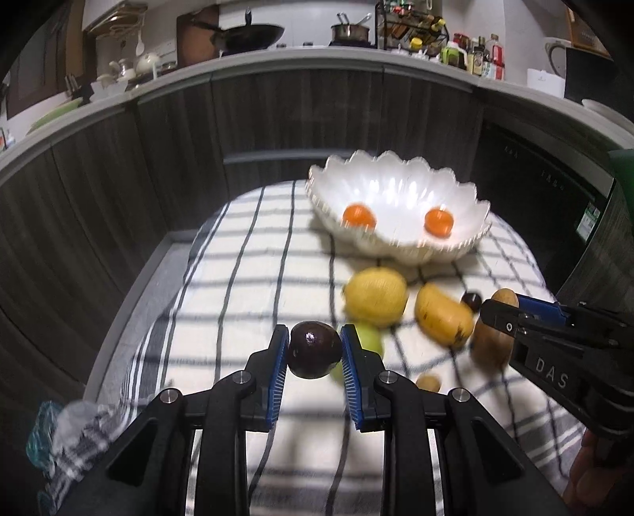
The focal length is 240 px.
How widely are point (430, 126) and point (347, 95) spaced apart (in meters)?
0.321

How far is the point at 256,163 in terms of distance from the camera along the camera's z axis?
84.6cm

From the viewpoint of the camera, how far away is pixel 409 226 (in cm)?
35.7

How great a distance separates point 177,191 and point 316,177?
843mm

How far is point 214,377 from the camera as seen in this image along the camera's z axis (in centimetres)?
19.6

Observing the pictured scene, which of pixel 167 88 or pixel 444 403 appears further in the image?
pixel 167 88

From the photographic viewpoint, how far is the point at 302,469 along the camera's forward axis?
139 mm

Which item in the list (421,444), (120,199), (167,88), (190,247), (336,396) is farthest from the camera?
(190,247)

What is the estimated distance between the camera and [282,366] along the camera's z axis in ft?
0.289

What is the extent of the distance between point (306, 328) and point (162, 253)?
119.2 cm

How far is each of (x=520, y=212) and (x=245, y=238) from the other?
0.764 metres

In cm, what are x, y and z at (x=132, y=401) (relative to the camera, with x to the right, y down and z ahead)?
(-17.9, 13.0, 16.4)

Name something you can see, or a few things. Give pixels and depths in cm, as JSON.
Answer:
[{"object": "dark plum", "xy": [314, 350], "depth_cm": 10.4}, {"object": "checked cloth", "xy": [222, 302], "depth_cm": 26.2}]

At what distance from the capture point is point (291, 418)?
172 mm

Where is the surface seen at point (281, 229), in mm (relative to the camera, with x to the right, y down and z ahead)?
(-49, -62, 364)

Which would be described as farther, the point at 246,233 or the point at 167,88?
the point at 167,88

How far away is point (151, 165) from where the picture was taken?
80.9 centimetres

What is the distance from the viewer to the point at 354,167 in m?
0.420
